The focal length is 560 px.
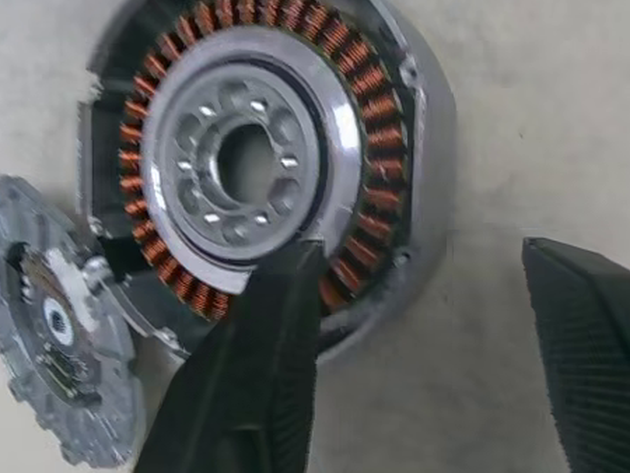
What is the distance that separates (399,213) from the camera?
10.7 cm

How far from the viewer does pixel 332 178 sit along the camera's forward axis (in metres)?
0.113

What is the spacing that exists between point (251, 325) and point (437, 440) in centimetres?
6.8

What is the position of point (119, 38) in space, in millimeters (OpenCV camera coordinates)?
(-48, -49, 138)

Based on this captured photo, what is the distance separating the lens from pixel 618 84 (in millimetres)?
99

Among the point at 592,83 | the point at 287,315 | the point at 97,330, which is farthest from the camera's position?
the point at 97,330

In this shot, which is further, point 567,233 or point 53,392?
point 53,392

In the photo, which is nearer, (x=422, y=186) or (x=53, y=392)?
(x=422, y=186)

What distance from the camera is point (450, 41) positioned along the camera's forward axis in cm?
11.4

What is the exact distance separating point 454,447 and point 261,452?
0.070 m

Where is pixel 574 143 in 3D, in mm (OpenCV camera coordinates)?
(51, -18, 104)

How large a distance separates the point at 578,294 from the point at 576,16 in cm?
5.8

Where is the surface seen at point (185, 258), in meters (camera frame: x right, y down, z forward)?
(-0.031, 0.005, 0.135)

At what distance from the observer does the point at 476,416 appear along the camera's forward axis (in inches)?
4.58

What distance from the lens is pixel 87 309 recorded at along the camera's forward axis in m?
0.155

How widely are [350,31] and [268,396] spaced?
0.075 meters

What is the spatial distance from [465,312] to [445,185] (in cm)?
2.8

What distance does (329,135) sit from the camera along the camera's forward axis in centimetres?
11.2

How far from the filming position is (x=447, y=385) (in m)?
0.120

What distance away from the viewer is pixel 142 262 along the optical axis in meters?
0.150

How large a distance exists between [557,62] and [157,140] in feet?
0.303

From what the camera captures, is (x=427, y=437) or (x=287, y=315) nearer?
(x=287, y=315)

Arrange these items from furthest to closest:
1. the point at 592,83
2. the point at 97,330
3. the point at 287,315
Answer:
1. the point at 97,330
2. the point at 592,83
3. the point at 287,315
